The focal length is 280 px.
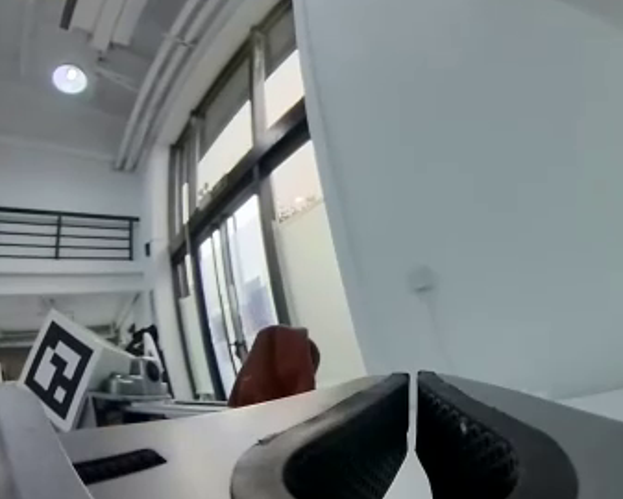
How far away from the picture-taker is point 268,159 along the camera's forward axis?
2.39 m

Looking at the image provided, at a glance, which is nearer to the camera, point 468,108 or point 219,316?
point 468,108

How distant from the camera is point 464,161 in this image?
0.83 metres

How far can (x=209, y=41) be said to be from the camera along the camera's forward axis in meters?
3.29

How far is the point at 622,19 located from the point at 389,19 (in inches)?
40.96

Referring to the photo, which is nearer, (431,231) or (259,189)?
(431,231)

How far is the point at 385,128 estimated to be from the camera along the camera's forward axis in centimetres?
109.9

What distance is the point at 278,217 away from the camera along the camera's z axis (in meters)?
2.30

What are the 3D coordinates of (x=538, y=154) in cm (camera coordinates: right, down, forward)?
(67.7, -30.0, 63.6)

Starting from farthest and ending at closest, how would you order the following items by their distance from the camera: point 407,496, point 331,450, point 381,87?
point 381,87 > point 407,496 > point 331,450

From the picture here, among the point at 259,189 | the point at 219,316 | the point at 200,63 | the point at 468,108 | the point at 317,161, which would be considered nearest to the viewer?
the point at 468,108

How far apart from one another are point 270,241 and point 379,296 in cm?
131.8

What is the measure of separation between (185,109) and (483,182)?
4.79 m

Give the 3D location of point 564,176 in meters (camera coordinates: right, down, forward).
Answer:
(0.725, -0.219, 0.578)

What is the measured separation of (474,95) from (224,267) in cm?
265.8

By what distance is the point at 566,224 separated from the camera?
58.1cm

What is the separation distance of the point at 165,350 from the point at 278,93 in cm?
343.3

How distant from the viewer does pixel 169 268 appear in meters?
4.25

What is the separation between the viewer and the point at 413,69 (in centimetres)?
99.7

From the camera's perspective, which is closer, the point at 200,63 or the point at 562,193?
the point at 562,193

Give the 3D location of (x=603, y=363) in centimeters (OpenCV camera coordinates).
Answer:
(79.0, 35.6, 48.0)

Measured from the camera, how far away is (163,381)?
3.36m

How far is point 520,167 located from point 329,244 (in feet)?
4.18
